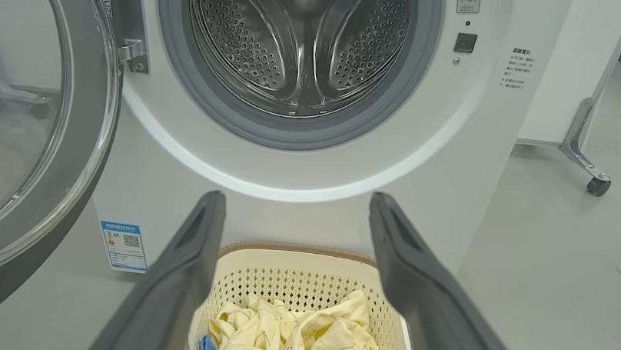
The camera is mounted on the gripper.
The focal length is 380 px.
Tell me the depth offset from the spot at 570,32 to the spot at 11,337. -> around -46.8 cm
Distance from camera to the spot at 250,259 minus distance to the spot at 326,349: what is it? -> around 8.1 cm
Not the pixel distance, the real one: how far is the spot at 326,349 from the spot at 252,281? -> around 15.8 cm
